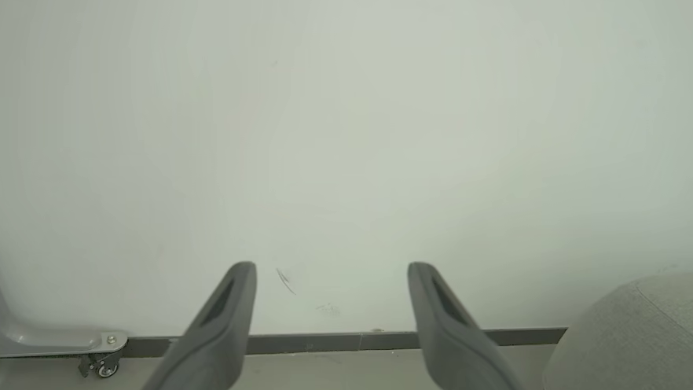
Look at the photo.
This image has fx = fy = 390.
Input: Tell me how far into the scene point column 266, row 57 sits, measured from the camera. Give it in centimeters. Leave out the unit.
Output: 58.4
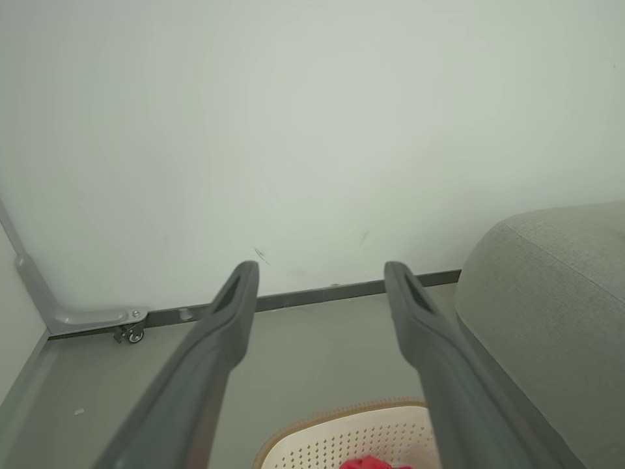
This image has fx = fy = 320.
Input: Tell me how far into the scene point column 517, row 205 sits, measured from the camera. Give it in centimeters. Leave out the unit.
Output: 89.5
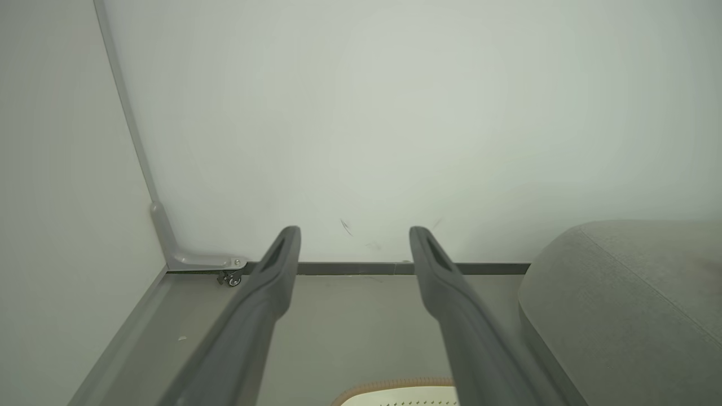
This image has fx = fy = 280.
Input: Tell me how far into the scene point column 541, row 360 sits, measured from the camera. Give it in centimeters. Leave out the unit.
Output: 61.6
